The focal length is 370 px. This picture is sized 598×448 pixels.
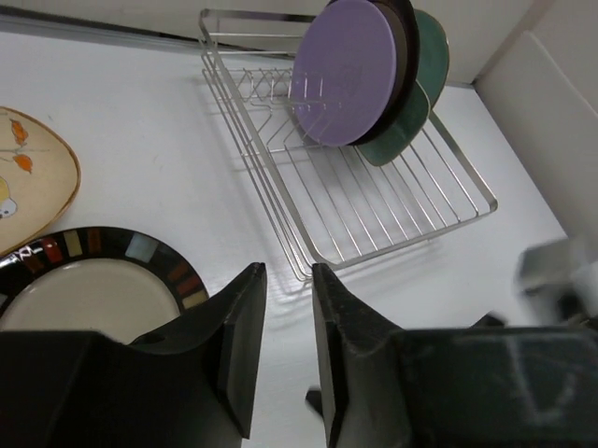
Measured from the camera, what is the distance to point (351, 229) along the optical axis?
0.528m

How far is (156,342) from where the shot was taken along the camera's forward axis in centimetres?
7.0

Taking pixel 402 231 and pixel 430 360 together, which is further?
pixel 402 231

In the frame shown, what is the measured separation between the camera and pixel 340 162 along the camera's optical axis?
58.6 cm

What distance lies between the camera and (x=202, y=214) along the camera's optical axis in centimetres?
45.7

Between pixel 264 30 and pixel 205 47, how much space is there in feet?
0.383

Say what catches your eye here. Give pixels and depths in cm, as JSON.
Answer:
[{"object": "pale green round plate", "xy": [431, 47], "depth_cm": 49.5}, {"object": "dark plate", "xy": [404, 37], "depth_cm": 45.2}, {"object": "pale green tray", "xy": [396, 131], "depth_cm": 49.7}, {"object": "lavender plate", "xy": [344, 70], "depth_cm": 50.2}]

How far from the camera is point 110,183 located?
434 millimetres

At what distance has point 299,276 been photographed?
1.513ft

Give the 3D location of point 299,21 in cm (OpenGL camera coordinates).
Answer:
(-0.4, 33.1, -57.5)

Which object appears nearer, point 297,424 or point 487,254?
point 297,424

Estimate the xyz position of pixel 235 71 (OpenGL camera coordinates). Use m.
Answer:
(-0.109, 0.263, -0.605)

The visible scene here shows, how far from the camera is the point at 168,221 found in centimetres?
43.7

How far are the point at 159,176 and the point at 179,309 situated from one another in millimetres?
178

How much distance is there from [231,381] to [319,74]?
0.527 m

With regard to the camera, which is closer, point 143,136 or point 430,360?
point 430,360

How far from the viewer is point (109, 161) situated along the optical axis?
0.448m

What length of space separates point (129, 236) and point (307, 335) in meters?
0.228
